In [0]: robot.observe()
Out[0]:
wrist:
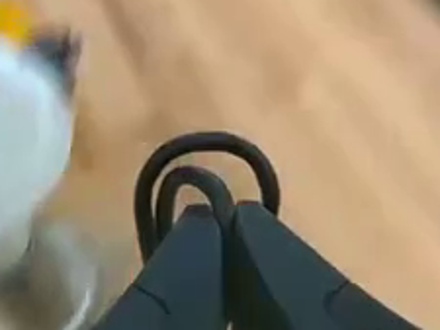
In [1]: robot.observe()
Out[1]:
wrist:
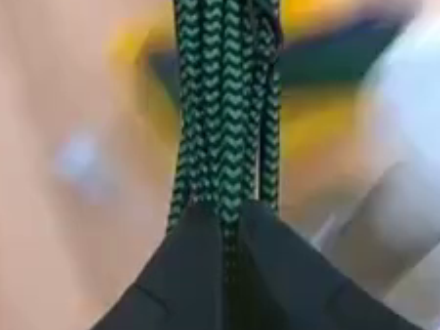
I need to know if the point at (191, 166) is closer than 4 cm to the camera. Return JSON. {"result": false}
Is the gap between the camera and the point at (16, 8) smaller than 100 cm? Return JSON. {"result": true}
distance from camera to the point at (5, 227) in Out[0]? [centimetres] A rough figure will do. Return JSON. {"result_cm": 21}
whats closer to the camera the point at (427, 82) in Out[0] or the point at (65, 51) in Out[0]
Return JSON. {"result": "point at (65, 51) in Out[0]"}
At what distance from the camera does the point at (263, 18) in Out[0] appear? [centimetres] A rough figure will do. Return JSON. {"result_cm": 50}
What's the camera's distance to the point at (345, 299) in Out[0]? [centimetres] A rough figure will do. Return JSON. {"result_cm": 7}
